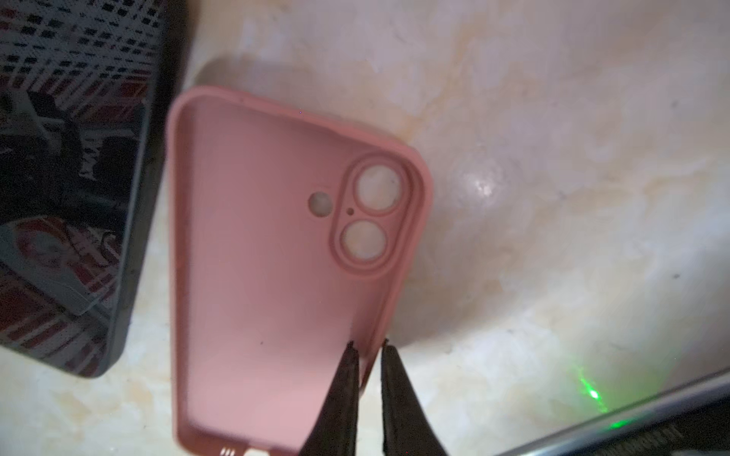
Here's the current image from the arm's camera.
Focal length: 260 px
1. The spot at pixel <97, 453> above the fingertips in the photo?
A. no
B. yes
A
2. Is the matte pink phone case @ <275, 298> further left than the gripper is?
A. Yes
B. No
A
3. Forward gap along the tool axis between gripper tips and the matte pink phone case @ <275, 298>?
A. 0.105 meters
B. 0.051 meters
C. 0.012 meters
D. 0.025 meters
C
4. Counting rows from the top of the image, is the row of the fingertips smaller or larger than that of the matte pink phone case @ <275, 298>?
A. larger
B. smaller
A
